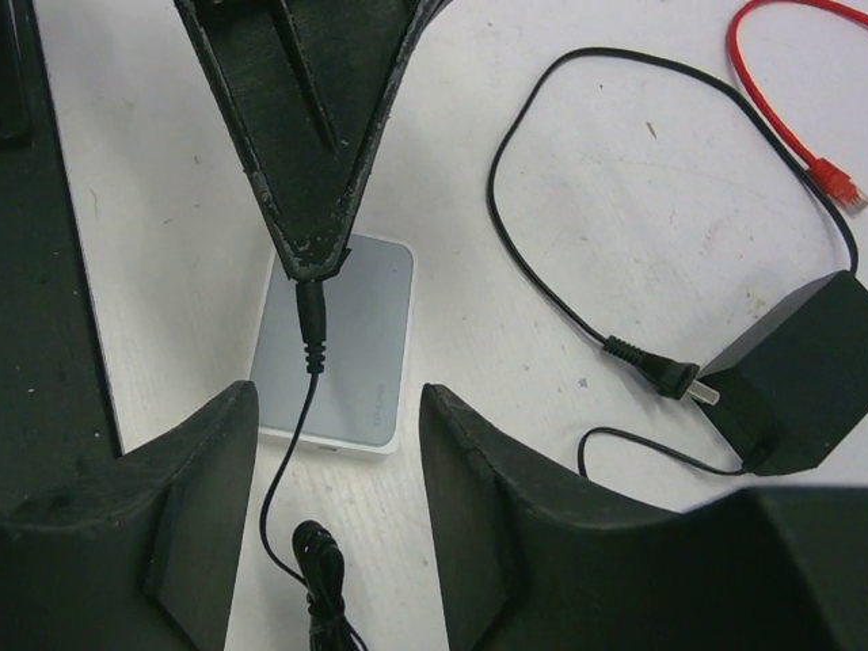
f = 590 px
Query: Tapping the red plug on its left edge sends it which way, away from the centre or toward the centre of the image?
Result: away from the centre
Query: From the camera's view, which side of the gripper, right or left, is the same side the red plug is on?
Result: right
Query: To come at the black adapter brick near column 811, row 366 from its side facing the gripper, should you approach it from its right or left, in the camera's view?
Result: left
Query: During a left-to-right gripper sweep in the camera's view, is the black adapter brick near column 811, row 366 reached after or before the gripper's present spot?
Result: after
